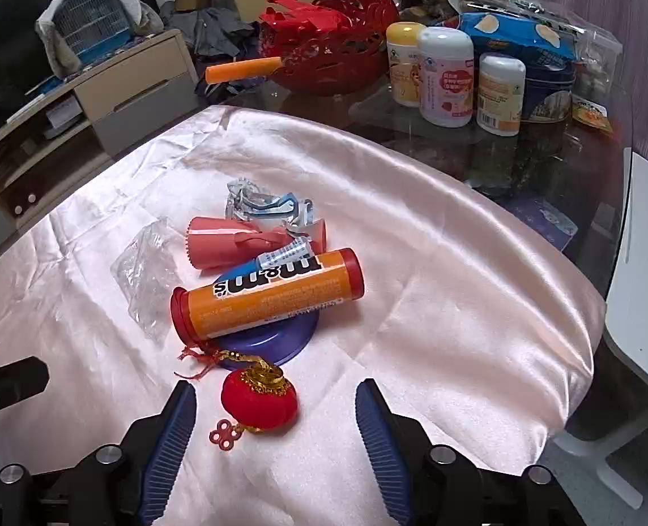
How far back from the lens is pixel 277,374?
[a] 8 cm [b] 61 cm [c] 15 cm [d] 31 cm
c
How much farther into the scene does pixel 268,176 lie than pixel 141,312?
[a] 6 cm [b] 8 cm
b
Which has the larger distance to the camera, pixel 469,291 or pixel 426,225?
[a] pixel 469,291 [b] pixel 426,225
b
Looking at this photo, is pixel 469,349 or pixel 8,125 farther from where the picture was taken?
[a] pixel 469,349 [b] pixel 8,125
b
